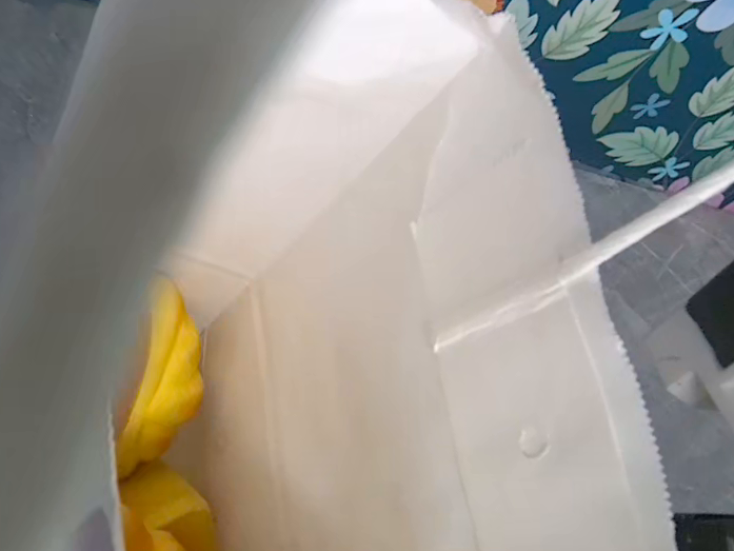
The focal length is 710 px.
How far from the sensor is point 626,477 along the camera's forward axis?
17.8cm

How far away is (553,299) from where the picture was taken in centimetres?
19.8

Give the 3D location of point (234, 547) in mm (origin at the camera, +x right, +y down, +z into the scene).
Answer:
(-57, 109, 288)

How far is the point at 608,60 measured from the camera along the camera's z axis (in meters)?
0.632

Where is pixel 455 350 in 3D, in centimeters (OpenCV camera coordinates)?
(2.4, 2.2, 21.6)

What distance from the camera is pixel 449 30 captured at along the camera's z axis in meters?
0.206

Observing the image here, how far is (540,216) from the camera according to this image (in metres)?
0.206

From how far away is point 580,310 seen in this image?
0.193 meters

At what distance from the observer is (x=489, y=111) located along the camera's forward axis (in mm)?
217

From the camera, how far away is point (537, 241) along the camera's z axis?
0.205 meters

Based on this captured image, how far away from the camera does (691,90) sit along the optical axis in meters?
0.679

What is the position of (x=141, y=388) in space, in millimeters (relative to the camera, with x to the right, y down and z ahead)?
(-97, 45, 287)
